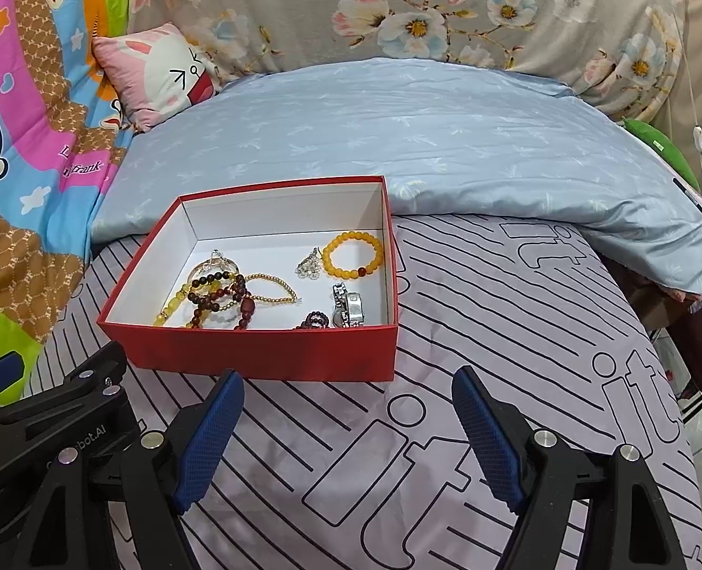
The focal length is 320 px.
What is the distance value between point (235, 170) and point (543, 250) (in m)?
0.399

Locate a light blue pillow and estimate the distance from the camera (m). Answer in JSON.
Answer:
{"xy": [424, 136], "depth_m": 0.458}

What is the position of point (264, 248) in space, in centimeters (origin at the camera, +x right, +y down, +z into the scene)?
(-9.2, -3.9, 33.8)

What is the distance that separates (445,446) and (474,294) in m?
0.138

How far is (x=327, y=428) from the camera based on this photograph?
0.662 feet

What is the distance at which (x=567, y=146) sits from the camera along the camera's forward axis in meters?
0.468

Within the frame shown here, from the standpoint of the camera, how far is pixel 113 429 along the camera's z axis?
83 millimetres

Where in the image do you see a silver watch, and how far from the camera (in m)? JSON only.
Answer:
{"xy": [348, 307], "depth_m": 0.249}

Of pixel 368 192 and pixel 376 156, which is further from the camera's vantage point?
pixel 376 156

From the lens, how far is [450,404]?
206 mm

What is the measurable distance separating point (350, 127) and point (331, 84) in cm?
38.0

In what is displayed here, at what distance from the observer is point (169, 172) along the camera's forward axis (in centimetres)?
43.8

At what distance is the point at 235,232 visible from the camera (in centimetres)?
35.2

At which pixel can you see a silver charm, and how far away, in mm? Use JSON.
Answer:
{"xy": [310, 263], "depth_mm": 317}

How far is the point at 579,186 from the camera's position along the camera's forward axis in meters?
0.354

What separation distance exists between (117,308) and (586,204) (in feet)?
1.710

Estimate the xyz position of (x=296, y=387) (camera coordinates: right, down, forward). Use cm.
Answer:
(-3.9, 7.4, 22.4)

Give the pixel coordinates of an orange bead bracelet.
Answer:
(356, 254)

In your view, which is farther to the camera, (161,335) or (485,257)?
(485,257)

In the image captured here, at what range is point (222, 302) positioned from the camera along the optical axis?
0.939 ft

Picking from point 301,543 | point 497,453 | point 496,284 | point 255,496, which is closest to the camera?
point 497,453
